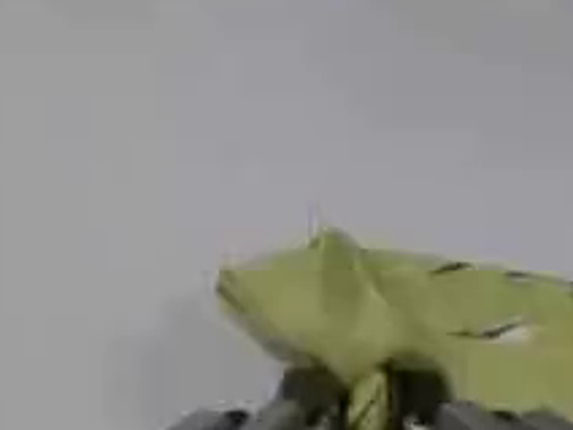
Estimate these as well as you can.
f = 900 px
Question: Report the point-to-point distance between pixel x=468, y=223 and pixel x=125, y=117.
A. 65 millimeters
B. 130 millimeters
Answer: B

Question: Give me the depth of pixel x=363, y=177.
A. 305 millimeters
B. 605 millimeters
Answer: A

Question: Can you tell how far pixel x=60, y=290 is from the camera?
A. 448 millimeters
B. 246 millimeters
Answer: B

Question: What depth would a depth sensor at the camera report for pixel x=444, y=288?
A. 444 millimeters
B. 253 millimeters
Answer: B

